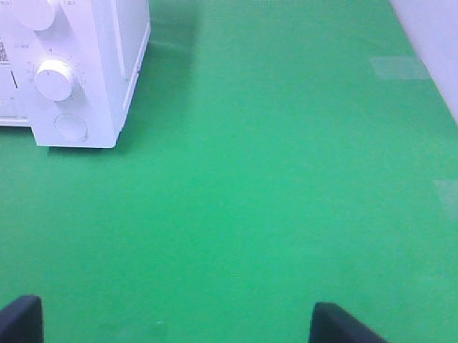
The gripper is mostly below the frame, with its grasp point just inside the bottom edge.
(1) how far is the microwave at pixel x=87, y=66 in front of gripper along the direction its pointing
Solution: 38 centimetres
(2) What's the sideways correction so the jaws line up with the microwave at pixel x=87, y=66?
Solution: left: 8 centimetres
